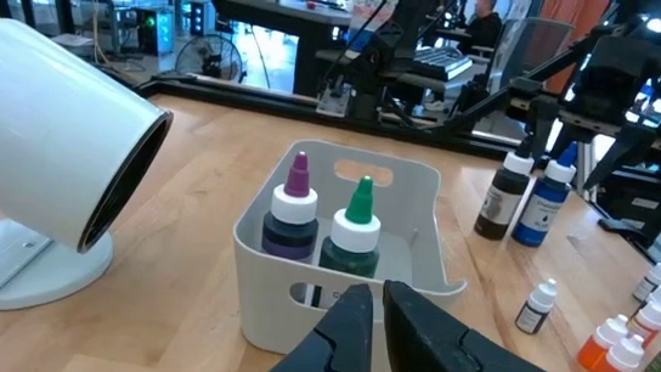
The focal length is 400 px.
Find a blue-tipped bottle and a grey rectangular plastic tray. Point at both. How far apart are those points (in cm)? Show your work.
Blue-tipped bottle: pixel (551, 187), depth ≈ 41.0 cm
Grey rectangular plastic tray: pixel (278, 321), depth ≈ 24.0 cm
Gap in the image plane ≈ 27.7 cm
Depth gap = 41.0 - 24.0 = 17.0 cm
Straight-line distance = sqrt(gap in the image plane^2 + depth gap^2) = sqrt(27.7^2 + 17.0^2) = 32.5 cm
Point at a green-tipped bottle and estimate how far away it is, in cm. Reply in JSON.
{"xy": [349, 248], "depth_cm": 22.2}
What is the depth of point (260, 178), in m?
0.479
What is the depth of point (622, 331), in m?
0.275
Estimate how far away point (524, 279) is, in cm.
38.9
